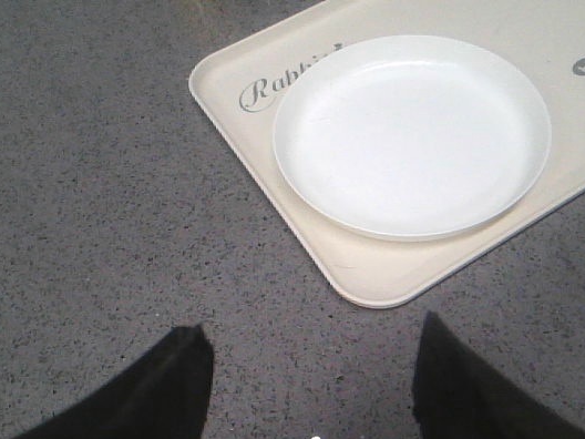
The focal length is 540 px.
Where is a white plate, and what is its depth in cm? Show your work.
Position in the image: (412, 138)
Edges: (274, 138), (550, 138)
Span in the image = 550 − 274 = 276 px
True span ≈ 18.1 cm
Depth = focal length × true span / span in the image = 540 × 18.1 / 276 = 35.4 cm
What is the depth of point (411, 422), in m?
0.280
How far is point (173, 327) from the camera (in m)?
0.327
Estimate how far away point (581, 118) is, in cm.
37.6
